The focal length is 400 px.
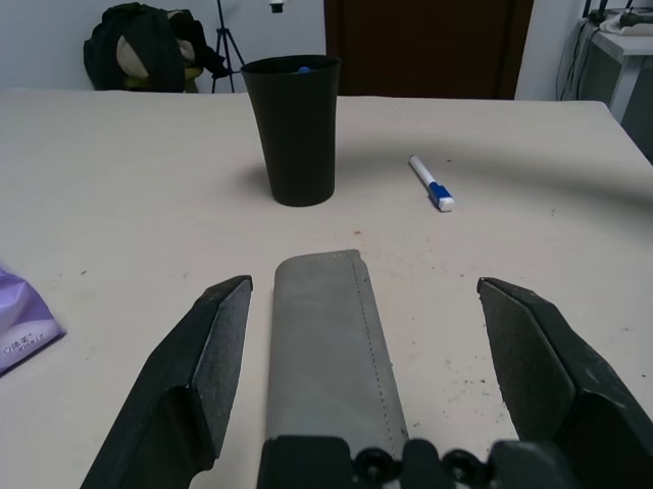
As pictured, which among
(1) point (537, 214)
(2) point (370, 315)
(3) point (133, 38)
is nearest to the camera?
(2) point (370, 315)

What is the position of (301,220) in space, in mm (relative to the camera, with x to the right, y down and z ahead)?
(-23, -23, 344)

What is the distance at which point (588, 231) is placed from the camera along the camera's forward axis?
0.300 metres

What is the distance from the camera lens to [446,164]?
41.7 cm

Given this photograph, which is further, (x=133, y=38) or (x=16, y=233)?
(x=133, y=38)

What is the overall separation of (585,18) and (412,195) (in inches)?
67.34

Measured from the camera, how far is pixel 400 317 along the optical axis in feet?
0.789

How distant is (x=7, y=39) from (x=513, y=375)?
1768 millimetres

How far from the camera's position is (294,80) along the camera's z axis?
0.951ft

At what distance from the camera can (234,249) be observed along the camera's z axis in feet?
1.029

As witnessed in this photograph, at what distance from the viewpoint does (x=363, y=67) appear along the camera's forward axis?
6.630ft

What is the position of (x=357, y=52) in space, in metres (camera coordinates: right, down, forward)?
(0.145, -0.977, 1.984)

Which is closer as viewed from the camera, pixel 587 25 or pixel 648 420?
pixel 648 420

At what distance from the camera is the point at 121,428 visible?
0.065 m

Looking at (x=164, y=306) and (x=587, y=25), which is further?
(x=587, y=25)

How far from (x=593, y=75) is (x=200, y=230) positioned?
175.4cm

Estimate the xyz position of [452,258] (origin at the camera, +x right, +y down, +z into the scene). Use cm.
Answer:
(8.9, 0.8, 28.5)

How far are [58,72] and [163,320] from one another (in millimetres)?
1654

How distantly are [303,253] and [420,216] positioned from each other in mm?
106

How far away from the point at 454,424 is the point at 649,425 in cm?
12.5

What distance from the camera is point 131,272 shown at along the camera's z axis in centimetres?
29.7

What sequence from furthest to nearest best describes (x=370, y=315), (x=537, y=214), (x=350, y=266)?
1. (x=537, y=214)
2. (x=350, y=266)
3. (x=370, y=315)

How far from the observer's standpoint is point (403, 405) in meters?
0.192
